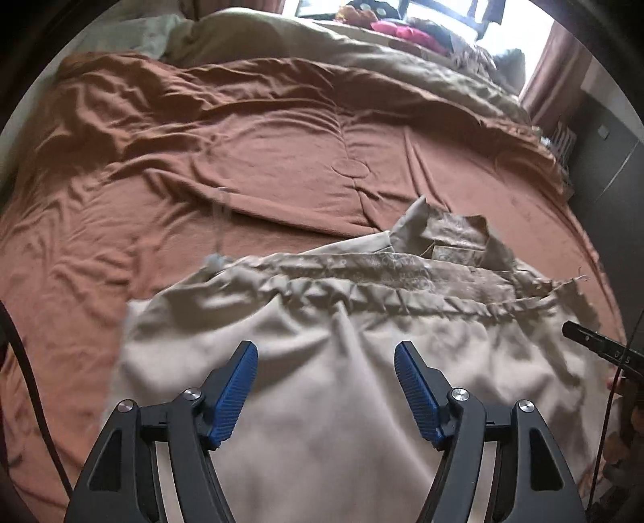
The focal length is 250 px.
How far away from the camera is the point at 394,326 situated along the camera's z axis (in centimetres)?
18.5

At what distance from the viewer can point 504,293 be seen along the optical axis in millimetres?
225

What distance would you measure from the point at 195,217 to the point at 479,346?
304 millimetres

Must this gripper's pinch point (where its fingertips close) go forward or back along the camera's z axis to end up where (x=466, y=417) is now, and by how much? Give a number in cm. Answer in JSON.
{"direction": "back", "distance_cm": 7.2}

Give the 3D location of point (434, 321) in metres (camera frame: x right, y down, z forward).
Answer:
(0.094, 0.036, 0.190)

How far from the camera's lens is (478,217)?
0.281 meters

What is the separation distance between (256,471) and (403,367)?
0.391 feet

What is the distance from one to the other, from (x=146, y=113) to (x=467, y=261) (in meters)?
0.591

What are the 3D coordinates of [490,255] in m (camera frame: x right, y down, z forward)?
(0.201, -0.027, 0.248)

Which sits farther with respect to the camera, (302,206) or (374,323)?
(302,206)

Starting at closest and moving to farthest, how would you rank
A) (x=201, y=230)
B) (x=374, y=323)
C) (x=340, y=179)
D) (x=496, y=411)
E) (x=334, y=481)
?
(x=496, y=411), (x=334, y=481), (x=374, y=323), (x=201, y=230), (x=340, y=179)

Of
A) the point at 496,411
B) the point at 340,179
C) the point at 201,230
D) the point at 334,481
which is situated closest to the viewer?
the point at 496,411

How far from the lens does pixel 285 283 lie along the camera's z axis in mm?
189

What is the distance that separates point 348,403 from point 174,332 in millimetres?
127

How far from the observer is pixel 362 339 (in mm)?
177

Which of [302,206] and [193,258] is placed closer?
[193,258]

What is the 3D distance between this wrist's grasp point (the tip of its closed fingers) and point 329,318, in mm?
54

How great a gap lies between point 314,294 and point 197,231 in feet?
0.451

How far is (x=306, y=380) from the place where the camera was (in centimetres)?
15.5

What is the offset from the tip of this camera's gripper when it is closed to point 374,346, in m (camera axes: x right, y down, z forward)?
(0.038, 0.015, 0.043)

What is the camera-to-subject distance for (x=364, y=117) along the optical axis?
0.410m

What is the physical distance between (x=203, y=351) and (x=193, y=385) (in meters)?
0.024

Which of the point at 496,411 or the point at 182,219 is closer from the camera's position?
the point at 496,411

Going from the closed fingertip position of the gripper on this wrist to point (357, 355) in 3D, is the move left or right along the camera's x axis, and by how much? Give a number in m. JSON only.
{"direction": "right", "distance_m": 0.025}

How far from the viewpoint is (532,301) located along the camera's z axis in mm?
223

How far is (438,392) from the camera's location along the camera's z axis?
0.074m

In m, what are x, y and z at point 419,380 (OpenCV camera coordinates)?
(0.037, 0.039, 0.084)
